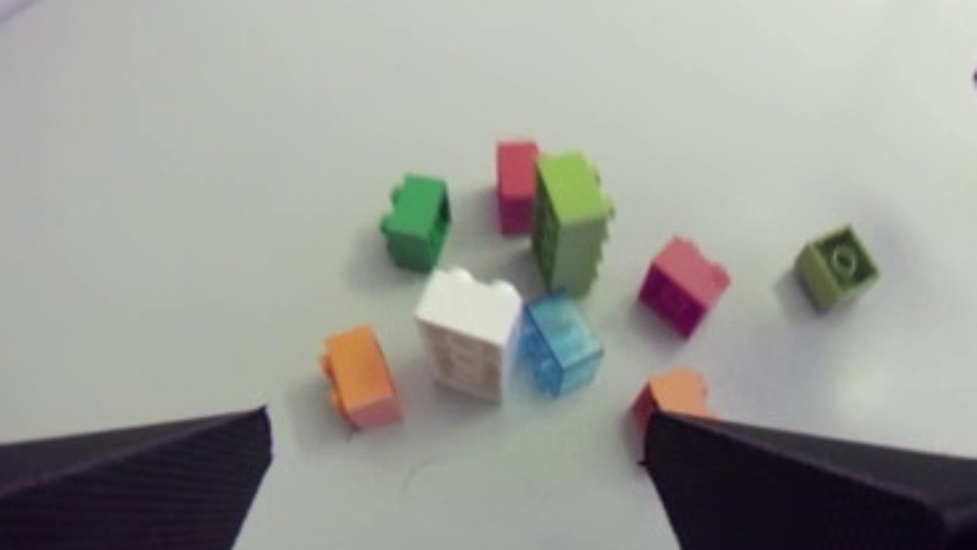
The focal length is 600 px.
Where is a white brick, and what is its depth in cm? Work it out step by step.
Location: (468, 333)
Opposite edges: (415, 318), (515, 347)
Span in the image = √((515 − 415)² + (347 − 318)²) = 104 px
Physical span ≈ 3.4 cm
Depth = focal length × physical span / span in the image = 600 × 3.4 / 104 = 19.6 cm
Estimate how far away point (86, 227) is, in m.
0.31
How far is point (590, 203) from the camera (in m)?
0.21
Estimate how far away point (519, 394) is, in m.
0.25
